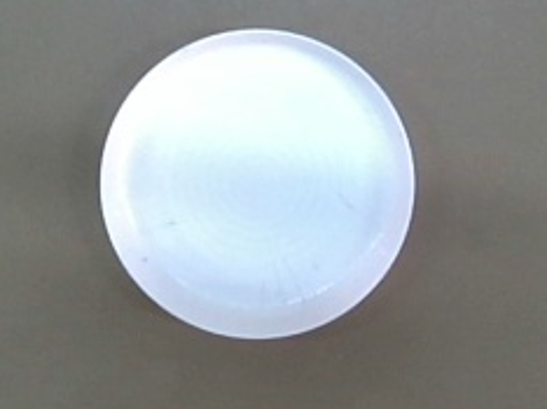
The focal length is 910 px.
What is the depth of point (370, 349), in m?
0.563
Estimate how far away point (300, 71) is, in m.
0.536
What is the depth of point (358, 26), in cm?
54.1
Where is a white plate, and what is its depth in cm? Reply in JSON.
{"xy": [255, 178], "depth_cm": 54.6}
